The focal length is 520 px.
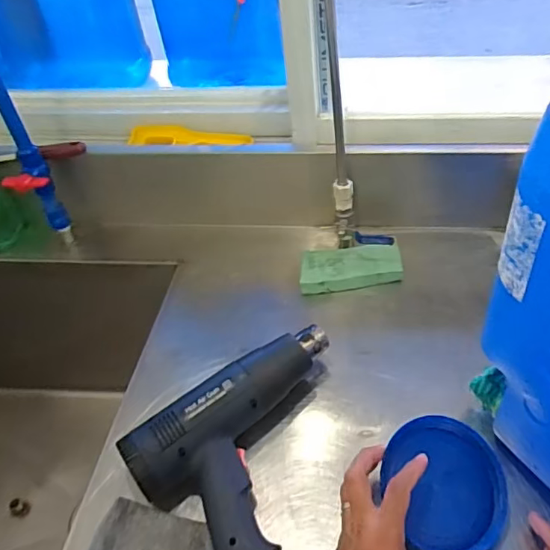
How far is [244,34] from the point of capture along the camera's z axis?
911 millimetres

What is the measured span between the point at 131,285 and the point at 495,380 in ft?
3.74

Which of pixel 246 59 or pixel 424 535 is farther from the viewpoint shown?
pixel 246 59

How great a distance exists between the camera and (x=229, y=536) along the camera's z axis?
1.704 ft

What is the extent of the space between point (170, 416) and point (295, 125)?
0.45 m

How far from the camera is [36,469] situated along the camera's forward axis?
1.28 metres

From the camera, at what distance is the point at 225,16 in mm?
885

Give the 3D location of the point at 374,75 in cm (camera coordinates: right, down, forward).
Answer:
(17.3, -34.8, 84.8)

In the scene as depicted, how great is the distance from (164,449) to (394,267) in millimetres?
387

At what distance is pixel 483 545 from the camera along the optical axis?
0.52m

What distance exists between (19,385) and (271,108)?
3.146 feet

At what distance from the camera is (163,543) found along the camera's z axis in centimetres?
55.7

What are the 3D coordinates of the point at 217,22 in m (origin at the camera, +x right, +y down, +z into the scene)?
(-0.105, -0.459, 0.898)

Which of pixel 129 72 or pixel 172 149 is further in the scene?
pixel 129 72

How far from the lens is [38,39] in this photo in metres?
1.11

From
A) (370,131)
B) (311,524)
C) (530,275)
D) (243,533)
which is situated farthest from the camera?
(370,131)

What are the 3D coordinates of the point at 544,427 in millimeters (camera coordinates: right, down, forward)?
(248, 138, 469)

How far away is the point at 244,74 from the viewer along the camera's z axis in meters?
0.99

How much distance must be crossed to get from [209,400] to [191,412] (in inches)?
0.82

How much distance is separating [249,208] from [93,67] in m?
0.48

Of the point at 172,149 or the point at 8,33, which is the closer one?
the point at 172,149

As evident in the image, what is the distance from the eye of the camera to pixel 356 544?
486mm

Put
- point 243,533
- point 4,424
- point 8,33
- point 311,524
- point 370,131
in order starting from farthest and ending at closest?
1. point 4,424
2. point 8,33
3. point 370,131
4. point 311,524
5. point 243,533
